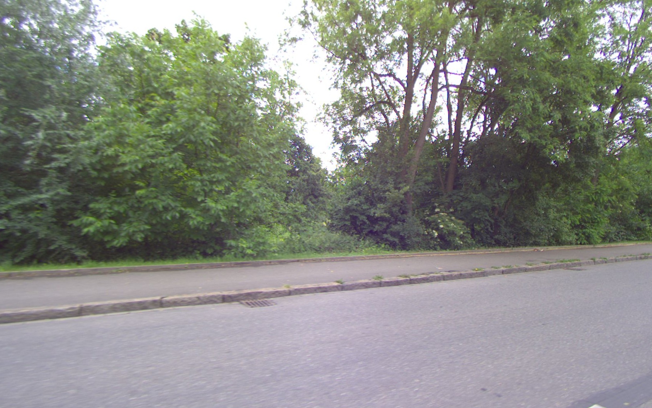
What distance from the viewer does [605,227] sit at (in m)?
21.3

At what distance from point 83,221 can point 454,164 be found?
13841 mm

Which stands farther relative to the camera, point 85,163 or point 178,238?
point 178,238

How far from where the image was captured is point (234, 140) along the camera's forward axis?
491 inches

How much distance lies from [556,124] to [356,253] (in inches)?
378

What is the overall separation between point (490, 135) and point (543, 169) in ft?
9.86

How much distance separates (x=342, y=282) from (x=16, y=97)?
9.68 m

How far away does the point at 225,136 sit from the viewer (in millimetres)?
11907

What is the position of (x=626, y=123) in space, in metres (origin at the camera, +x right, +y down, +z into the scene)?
(16.78, -4.29, 20.99)

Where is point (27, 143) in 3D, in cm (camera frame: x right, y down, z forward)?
(-696, -135, 908)

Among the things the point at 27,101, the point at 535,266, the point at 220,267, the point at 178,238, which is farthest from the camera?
the point at 178,238

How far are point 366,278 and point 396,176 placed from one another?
21.2 ft

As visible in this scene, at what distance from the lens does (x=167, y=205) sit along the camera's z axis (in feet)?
29.4

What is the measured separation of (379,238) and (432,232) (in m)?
1.99

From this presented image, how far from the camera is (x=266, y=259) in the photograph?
31.0ft

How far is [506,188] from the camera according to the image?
1632cm

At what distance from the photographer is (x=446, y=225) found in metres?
13.7

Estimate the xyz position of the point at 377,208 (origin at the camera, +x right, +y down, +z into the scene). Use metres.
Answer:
(1.71, 0.14, 12.65)

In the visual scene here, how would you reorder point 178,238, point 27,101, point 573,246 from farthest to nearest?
point 573,246
point 178,238
point 27,101

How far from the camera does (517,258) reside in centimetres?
1155

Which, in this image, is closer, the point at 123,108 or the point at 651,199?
the point at 123,108

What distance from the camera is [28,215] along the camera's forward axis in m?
8.96

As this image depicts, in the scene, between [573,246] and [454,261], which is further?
[573,246]
